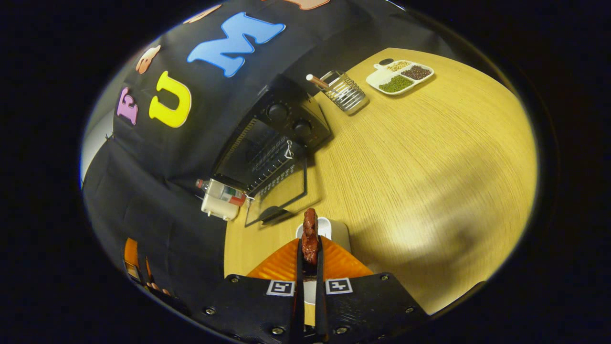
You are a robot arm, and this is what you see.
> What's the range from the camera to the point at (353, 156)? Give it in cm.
About 27.0 cm from the camera.
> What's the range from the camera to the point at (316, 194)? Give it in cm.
About 30.4 cm from the camera.
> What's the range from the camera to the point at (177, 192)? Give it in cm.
About 81.8 cm from the camera.
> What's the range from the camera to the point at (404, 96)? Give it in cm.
About 21.9 cm from the camera.
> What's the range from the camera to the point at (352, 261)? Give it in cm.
About 8.5 cm from the camera.
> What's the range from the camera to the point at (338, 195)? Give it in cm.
About 26.1 cm from the camera.
